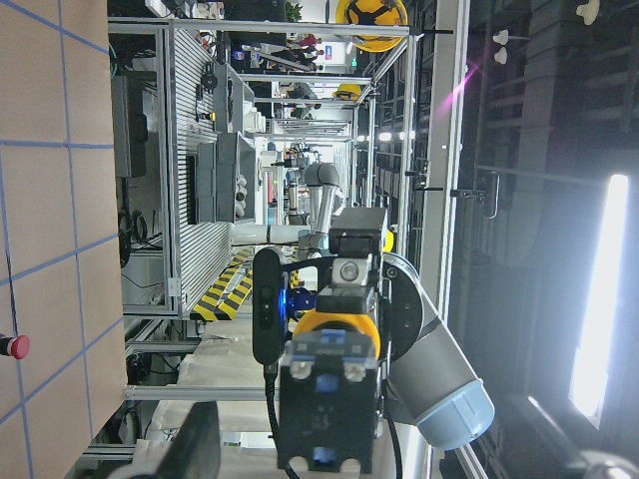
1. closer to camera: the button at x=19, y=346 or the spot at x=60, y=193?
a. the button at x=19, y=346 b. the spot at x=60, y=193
a.
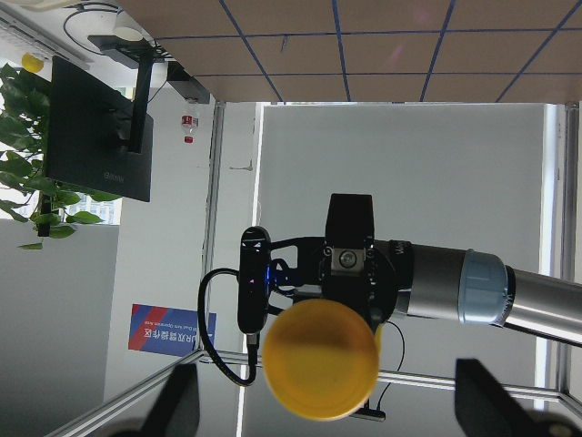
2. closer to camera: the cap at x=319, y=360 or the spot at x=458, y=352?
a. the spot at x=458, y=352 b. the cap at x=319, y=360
b.
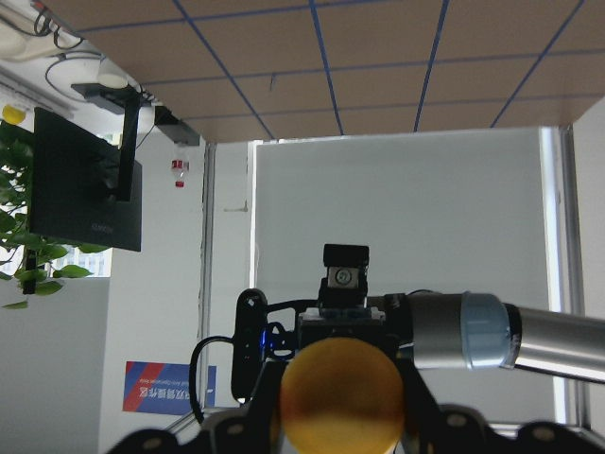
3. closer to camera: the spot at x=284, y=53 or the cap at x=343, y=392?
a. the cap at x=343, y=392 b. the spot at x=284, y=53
a.
